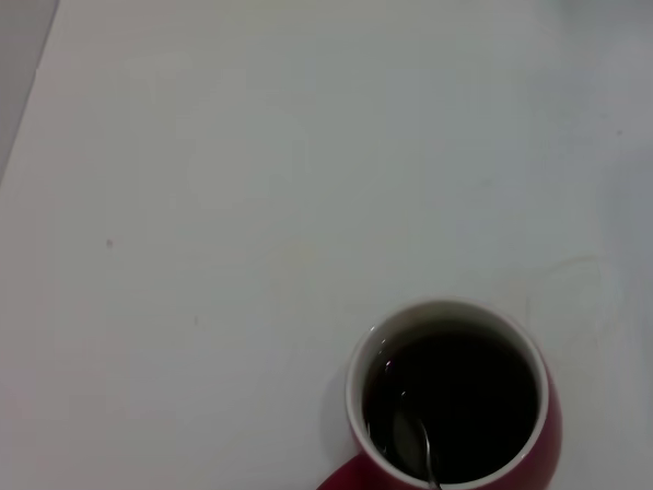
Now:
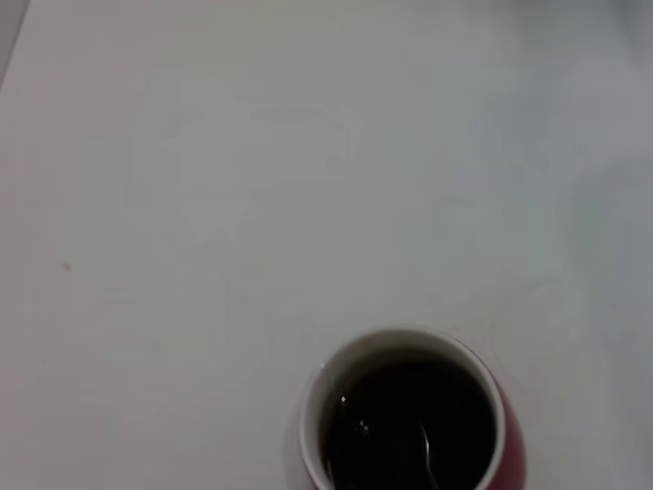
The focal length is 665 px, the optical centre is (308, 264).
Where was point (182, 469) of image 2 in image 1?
[223, 436]
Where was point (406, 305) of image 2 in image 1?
[443, 281]
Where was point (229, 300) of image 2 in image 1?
[267, 274]
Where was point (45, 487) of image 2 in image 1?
[90, 451]
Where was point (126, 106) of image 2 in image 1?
[164, 84]
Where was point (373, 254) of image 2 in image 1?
[410, 231]
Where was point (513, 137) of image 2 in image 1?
[551, 117]
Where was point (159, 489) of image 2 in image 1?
[201, 454]
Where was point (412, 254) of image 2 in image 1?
[449, 231]
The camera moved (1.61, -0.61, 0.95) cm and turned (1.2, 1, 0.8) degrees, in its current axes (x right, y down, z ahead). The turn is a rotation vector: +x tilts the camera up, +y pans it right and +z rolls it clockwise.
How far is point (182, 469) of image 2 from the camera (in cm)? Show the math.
Same point in image 1: (223, 436)
Lens distortion: small
Without the rotation = (223, 436) rotated by (-1.2, -1, -0.8) degrees = (213, 453)
Shift in x = 213 - 182 = 31 px
Pixels from centre = 213 - 308 = -95 px
Depth = (focal length × move right - pixels from centre × move ahead) / shift = (665 × 1.61 - (-95) × 0.95) / 31 = (1070.65 - (-90.25)) / 31 = 1160.9 / 31 = 37.4 cm
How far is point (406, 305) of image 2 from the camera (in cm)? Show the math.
Same point in image 1: (443, 281)
Lens distortion: small
Without the rotation = (443, 281) rotated by (-1.2, -1, -0.8) degrees = (431, 293)
Shift in x = 431 - 406 = 25 px
Pixels from centre = 431 - 308 = 123 px
Depth = (focal length × move right - pixels from centre × move ahead) / shift = (665 × 1.61 - 123 × 0.95) / 25 = (1070.65 - 116.85) / 25 = 953.8 / 25 = 38.2 cm
